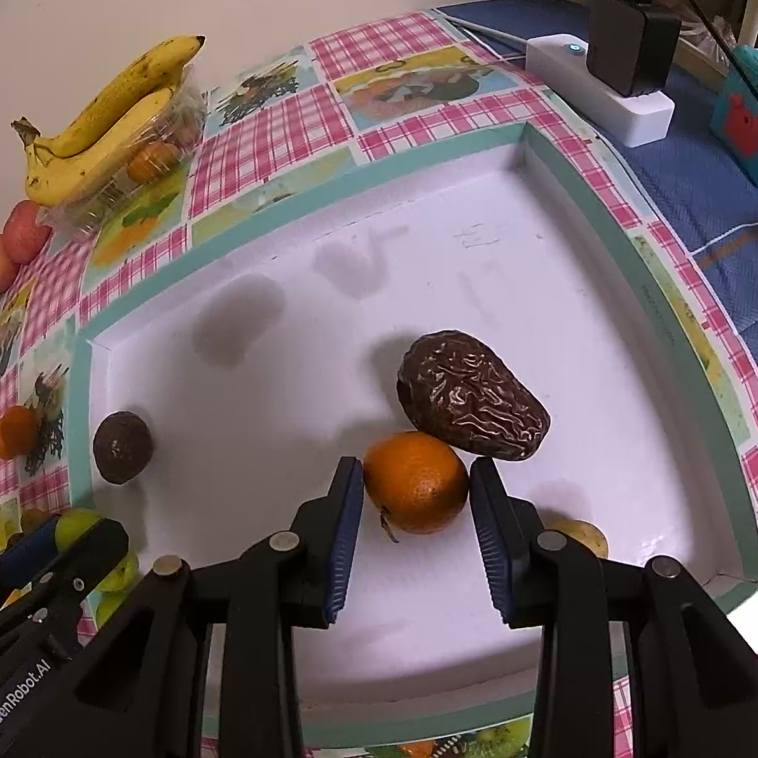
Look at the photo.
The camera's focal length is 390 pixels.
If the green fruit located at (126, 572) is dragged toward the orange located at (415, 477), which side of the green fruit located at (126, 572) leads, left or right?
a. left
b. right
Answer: b. right
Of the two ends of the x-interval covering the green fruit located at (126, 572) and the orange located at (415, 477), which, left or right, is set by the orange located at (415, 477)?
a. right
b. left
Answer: a. right
